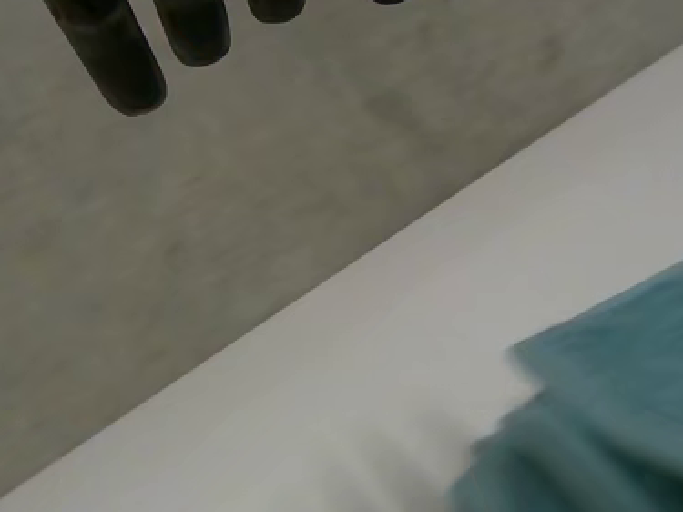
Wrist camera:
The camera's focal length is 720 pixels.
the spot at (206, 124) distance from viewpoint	64.1 cm
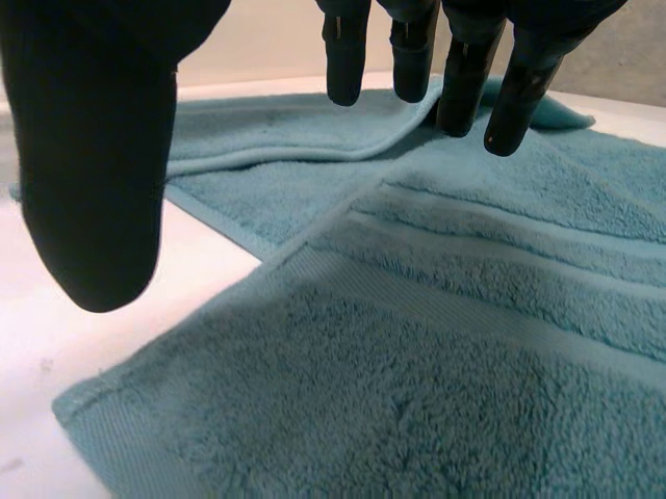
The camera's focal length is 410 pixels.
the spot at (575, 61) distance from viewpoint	65.0 cm
